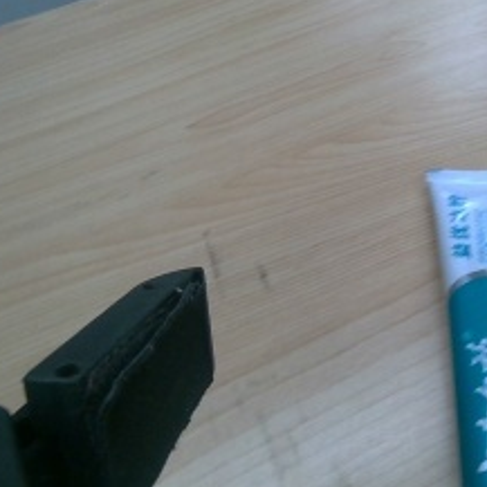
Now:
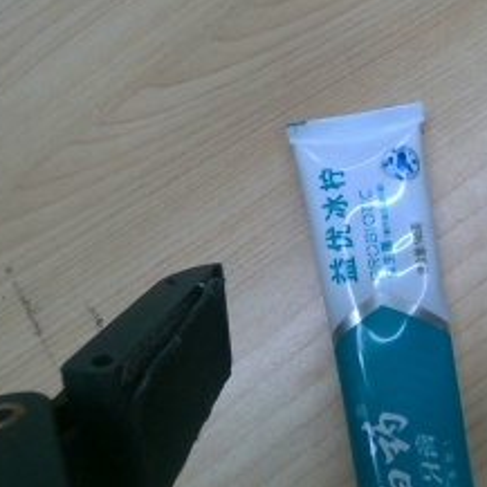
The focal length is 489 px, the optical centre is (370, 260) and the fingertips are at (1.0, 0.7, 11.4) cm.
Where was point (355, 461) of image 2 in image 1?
[457, 373]
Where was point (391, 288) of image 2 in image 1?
out of view
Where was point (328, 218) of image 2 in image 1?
[453, 221]
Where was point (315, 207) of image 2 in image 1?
[443, 215]
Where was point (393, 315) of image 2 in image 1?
out of view
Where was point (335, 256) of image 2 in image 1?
[455, 242]
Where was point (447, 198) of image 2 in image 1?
out of view
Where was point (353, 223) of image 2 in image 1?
[469, 226]
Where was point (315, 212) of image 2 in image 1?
[442, 217]
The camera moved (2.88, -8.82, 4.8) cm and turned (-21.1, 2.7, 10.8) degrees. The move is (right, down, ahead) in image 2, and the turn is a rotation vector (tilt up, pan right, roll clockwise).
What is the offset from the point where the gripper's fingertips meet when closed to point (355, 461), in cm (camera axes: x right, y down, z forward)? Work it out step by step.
In image 1: (457, 373)
Lens distortion: small
Corrected for the turn = (457, 373) rotated by (21.1, -2.7, -10.8) degrees = (435, 176)
Parallax in y = 176 − 461 = -285 px
Pixels from centre = 176 − 260 = -84 px
Depth = (focal length × move down − pixels from centre × move ahead) / parallax = (489 × (-8.82) − (-84) × 4.8) / (-285) = (-4312.98 − (-403.2)) / (-285) = -3909.78 / (-285) = 13.7 cm
Right of the camera = (x − centre x) × depth / focal length = (355 − 370) × 13.7 / 489 = -0.4 cm
Down from the camera = (y − centre y) × depth / focal length = (461 − 260) × 13.7 / 489 = 5.6 cm
From the fingertips = (right, down, depth) − fingertips = (-0.4, 5.6, 13.7) − (1.0, 0.7, 11.4) = (-1.4, 4.9, 2.3) cm
Between the fingers? no
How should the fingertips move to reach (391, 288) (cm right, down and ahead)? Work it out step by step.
In image 1: out of view, so can't triangulate
Depth ≈ 14.6 cm
Right of the camera = (x − centre x) × depth / focal length = (391 − 370) × 14.6 / 489 = 0.6 cm
Down from the camera = (y − centre y) × depth / focal length = (288 − 260) × 14.6 / 489 = 0.8 cm
From the fingertips = (right, down, depth) − fingertips = (0.6, 0.8, 14.6) − (1.0, 0.7, 11.4) = (-0.4, 0.1, 3.2) cm
Between the fingers? no
